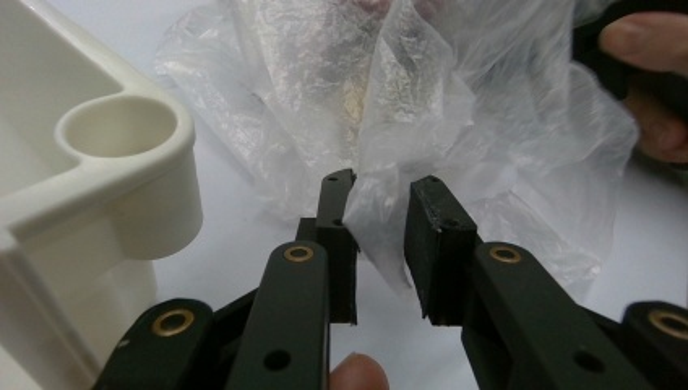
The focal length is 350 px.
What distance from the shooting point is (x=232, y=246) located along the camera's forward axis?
141 millimetres

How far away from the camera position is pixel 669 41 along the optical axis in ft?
0.53

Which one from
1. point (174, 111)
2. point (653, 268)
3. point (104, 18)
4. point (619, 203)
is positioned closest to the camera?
point (174, 111)

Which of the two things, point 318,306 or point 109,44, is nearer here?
point 318,306

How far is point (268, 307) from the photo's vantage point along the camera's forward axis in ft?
0.20

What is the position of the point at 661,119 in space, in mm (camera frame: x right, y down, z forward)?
(178, -43, 196)

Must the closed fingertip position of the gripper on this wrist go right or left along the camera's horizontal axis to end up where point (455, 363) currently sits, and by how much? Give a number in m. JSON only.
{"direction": "right", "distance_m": 0.030}

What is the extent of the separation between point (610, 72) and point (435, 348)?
18.3 cm

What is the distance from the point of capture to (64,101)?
0.287ft

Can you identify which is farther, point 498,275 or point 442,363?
point 442,363

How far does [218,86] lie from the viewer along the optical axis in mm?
198

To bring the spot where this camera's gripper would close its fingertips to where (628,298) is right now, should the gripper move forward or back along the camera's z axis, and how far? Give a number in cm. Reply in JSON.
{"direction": "forward", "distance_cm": 4.7}

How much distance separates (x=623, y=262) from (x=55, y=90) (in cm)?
23.5

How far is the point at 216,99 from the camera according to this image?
19.4 cm

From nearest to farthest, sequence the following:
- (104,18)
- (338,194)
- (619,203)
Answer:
(338,194) → (619,203) → (104,18)

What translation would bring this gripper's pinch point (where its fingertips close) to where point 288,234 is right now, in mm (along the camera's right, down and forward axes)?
(-32, 9, 30)

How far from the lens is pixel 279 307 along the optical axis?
6.1 centimetres

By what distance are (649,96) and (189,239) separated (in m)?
0.26

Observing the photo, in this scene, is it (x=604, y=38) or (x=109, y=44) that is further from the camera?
(x=109, y=44)

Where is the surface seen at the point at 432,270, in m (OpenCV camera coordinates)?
(0.020, 0.017, 0.081)

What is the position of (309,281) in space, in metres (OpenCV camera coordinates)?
(-0.007, 0.017, 0.067)

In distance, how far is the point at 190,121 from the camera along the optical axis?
0.06m

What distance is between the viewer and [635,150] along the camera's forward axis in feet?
0.79

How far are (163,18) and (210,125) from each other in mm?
124

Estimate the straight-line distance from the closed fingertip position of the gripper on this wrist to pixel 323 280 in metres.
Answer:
0.05

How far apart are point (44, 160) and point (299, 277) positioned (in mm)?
136

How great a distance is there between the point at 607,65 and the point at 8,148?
29.4 cm
